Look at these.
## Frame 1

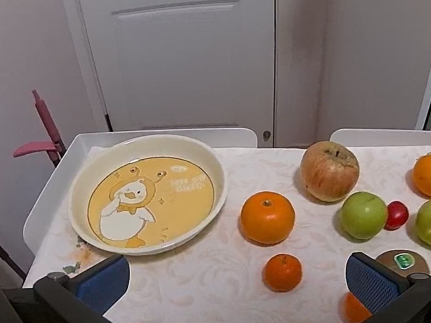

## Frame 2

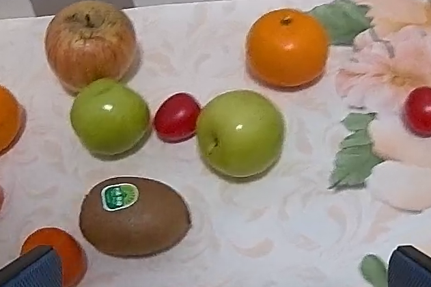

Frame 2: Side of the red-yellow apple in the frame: left.
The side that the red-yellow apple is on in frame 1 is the right.
